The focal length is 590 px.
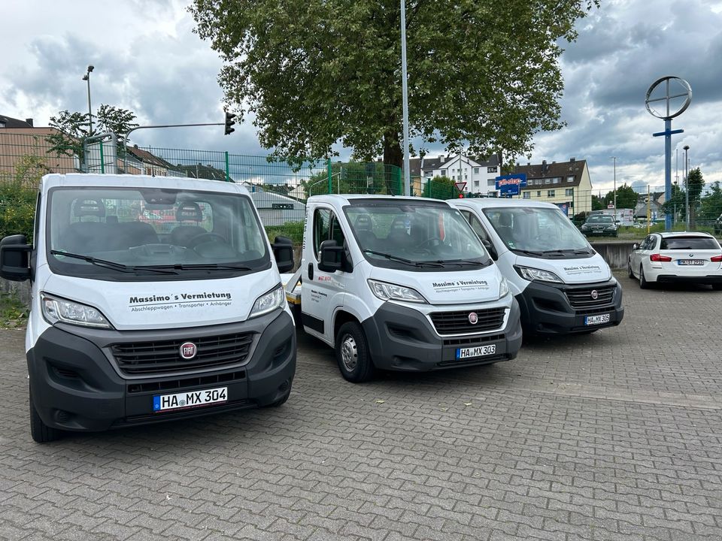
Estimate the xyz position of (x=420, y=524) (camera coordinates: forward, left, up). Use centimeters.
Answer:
(331, -33, -142)

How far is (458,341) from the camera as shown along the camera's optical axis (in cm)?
596

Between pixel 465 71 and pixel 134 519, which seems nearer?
pixel 134 519

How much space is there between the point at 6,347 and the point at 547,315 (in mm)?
7373

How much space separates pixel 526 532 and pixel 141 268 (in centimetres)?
323

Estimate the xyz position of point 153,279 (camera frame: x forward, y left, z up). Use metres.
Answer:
(4.46, 1.56, -0.07)

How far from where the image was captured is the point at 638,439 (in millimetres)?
4676

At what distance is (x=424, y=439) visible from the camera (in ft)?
15.3

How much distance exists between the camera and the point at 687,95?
19.0 meters

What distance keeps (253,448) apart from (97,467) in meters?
1.08

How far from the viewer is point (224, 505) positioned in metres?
3.54

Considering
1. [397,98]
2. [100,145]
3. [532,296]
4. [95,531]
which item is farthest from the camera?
[397,98]

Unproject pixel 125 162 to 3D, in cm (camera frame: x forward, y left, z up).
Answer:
(1139, 453, 207)

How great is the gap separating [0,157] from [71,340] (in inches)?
359

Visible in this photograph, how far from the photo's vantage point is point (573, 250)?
8.73 metres

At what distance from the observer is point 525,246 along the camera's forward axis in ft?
28.4

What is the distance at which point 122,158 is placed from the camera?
11.4m

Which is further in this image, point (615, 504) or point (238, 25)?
point (238, 25)

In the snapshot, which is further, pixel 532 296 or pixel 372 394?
pixel 532 296

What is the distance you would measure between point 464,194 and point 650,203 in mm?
7237

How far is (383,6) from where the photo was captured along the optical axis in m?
18.9

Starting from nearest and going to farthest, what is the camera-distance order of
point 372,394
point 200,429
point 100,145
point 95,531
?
point 95,531
point 200,429
point 372,394
point 100,145

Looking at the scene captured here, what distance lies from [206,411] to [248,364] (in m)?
0.45
